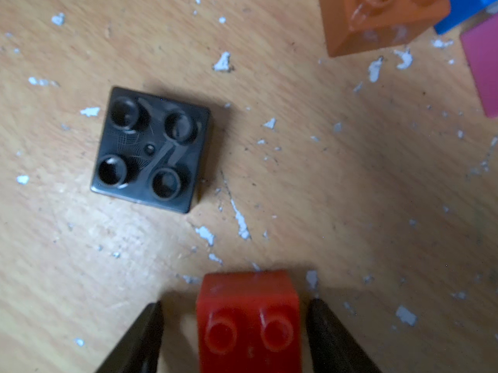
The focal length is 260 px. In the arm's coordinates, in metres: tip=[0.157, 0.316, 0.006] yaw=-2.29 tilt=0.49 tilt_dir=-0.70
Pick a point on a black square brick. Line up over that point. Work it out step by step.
Black square brick: pixel (151, 149)
Going straight down, the gripper lands at: (228, 315)
Error right in the image ≈ -0.023 m
Error up in the image ≈ 0.054 m
Image right, in the arm's axes = (cos(yaw), sin(yaw)) = (cos(-2.29), sin(-2.29)) = (-0.659, -0.752)
Image up, in the arm's axes = (-sin(yaw), cos(yaw)) = (0.752, -0.659)
Move = error right × image right + error up × image up = -0.023 × (-0.659, -0.752) + 0.054 × (0.752, -0.659) = (0.056, -0.018) m
New position = tip + move = (0.157, 0.316) + (0.056, -0.018) = (0.213, 0.298) m
Length of the move = √(0.056² + (-0.018)²) = 0.059 m
Lined up to begin with (within 0.02 m)? 0.059 ≥ 0.02, so no
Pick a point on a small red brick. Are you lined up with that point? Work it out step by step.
Small red brick: pixel (248, 339)
Going straight down, the gripper lands at: (228, 315)
Error right in the image ≈ 0.006 m
Error up in the image ≈ 0.002 m
Image right, in the arm's axes = (cos(yaw), sin(yaw)) = (cos(-2.29), sin(-2.29)) = (-0.659, -0.752)
Image up, in the arm's axes = (-sin(yaw), cos(yaw)) = (0.752, -0.659)
Move = error right × image right + error up × image up = 0.006 × (-0.659, -0.752) + 0.002 × (0.752, -0.659) = (-0.002, -0.006) m
New position = tip + move = (0.157, 0.316) + (-0.002, -0.006) = (0.155, 0.310) m
Length of the move = √((-0.002)² + (-0.006)²) = 0.006 m
Lined up (within 0.02 m)? 0.006 < 0.02, so yes
